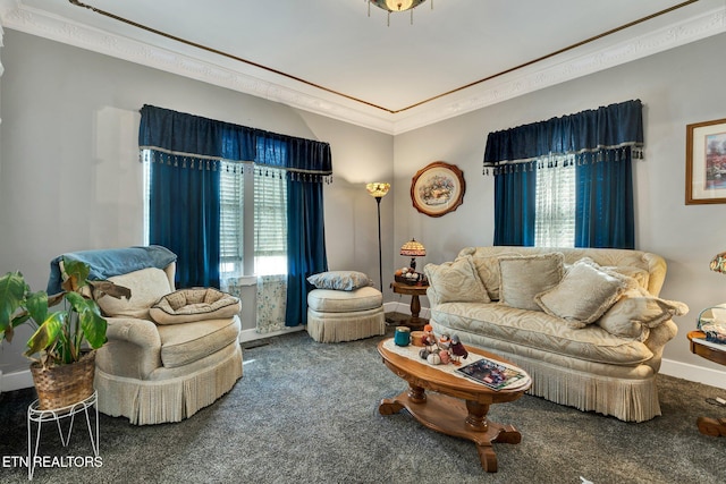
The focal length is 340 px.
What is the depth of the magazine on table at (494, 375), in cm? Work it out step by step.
Edges: (455, 371), (526, 375)
True size ≈ 39.0 cm
Size in the image = sqrt((526 - 455)^2 + (375 - 371)^2) = 71 px
Distance = focal length * true size / size in the image = 340 * 39.0 / 71 = 186.8 cm
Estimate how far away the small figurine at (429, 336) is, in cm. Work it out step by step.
Edges: (429, 324), (428, 351)
True size ≈ 17.9 cm
Size in the image = sqrt((429 - 428)^2 + (351 - 324)^2) = 27 px
Distance = focal length * true size / size in the image = 340 * 17.9 / 27 = 225.4 cm
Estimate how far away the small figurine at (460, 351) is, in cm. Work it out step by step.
Edges: (453, 335), (460, 363)
True size ≈ 17.4 cm
Size in the image = sqrt((460 - 453)^2 + (363 - 335)^2) = 29 px
Distance = focal length * true size / size in the image = 340 * 17.4 / 29 = 204.0 cm
